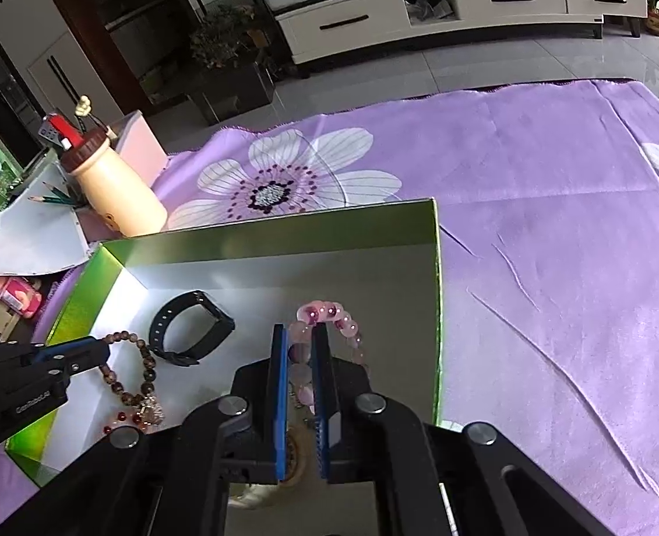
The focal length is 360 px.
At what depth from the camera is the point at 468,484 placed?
0.200 ft

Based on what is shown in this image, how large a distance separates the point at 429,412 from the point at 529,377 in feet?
0.202

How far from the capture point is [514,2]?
1.157 meters

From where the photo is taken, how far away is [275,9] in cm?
135.7

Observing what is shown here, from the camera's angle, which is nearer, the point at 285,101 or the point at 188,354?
the point at 188,354

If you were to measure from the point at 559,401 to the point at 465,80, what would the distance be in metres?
1.404

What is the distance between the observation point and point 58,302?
0.364 metres

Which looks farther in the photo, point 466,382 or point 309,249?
point 309,249

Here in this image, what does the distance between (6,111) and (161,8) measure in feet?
6.322

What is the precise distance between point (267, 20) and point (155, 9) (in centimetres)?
210.6

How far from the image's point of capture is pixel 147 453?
0.064 meters

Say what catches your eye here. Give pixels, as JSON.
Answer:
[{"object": "pink bead bracelet", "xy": [337, 315]}, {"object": "brown bracelet", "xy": [136, 360]}]

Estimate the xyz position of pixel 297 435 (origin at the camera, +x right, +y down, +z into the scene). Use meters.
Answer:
(-0.016, 0.092, 0.181)

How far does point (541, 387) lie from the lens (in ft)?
0.562

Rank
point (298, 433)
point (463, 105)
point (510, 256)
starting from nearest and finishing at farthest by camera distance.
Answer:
point (298, 433) < point (510, 256) < point (463, 105)

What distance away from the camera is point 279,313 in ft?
0.846

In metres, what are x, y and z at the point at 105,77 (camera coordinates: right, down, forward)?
(-1.583, -1.346, 1.925)

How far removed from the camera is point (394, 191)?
30.3cm
